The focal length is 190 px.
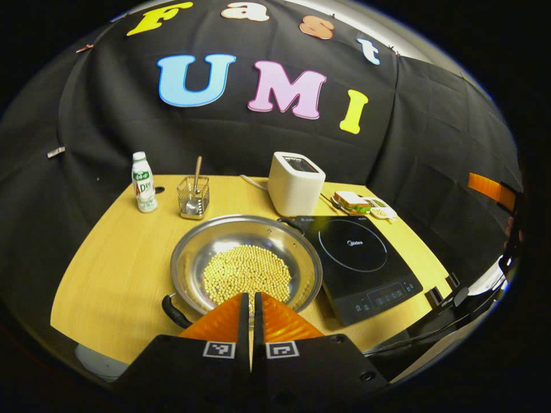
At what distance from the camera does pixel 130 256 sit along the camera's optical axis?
0.318 metres

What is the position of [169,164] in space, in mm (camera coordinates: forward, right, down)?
(740, -486, -224)

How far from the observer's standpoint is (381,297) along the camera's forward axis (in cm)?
27.9

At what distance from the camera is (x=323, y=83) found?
709mm

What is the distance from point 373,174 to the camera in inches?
45.76

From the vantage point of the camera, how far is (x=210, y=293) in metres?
0.288

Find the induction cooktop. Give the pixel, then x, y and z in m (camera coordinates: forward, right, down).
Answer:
[360, 258], at (0.377, 0.197, 0.131)

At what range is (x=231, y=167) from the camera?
0.879 meters

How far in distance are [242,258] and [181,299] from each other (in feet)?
0.526

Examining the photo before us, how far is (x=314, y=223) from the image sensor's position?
483 mm

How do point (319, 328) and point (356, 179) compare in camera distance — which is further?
point (356, 179)

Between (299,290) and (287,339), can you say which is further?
(299,290)

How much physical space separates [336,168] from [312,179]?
0.637 m

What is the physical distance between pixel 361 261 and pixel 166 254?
44.5 cm

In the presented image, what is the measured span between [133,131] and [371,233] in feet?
3.272

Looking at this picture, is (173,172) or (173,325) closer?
(173,325)

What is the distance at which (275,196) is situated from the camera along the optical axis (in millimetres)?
622

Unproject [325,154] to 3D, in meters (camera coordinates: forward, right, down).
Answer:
(0.978, 0.285, -0.331)
